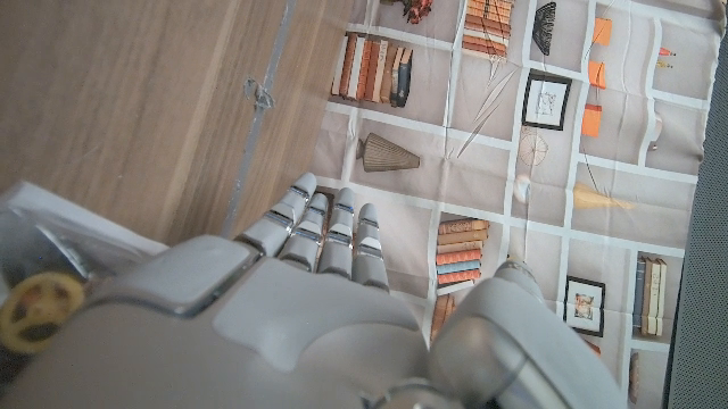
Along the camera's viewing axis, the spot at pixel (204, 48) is 15.9 centimeters out.
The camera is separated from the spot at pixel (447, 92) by 55.4 centimeters.
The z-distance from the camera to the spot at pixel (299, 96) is 35.4 centimeters.
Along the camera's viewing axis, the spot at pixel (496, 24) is 56.5 centimeters out.
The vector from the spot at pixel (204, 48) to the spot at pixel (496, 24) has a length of 63.5 centimeters.
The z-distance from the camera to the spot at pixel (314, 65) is 38.3 centimeters.
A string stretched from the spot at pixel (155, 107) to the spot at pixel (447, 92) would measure 54.3 centimeters.
